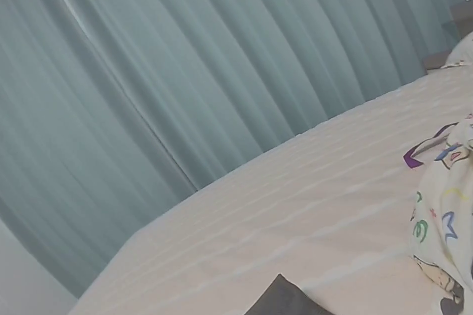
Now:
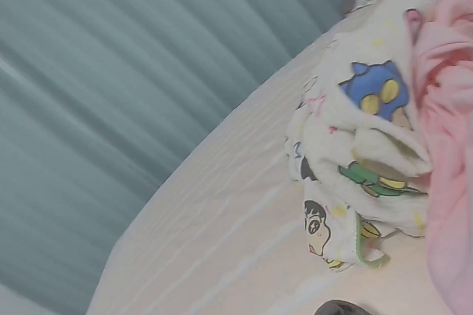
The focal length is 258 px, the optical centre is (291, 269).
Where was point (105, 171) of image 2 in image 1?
[148, 157]
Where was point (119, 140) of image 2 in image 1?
[172, 130]
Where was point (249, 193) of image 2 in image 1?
[328, 245]
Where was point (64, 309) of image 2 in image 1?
[65, 277]
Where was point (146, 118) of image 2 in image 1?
[206, 117]
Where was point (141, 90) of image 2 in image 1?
[209, 88]
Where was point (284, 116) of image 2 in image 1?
[376, 159]
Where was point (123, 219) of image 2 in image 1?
[151, 210]
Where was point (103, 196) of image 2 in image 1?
[139, 181]
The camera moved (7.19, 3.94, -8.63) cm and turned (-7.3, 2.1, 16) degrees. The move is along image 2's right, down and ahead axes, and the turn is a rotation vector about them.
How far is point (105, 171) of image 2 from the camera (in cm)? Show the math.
In image 1: (148, 157)
Lens distortion: too large to triangulate
Estimated depth ≈ 121.5 cm
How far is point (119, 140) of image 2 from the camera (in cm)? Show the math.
In image 1: (172, 130)
Lens distortion: too large to triangulate
Estimated depth ≈ 112.9 cm
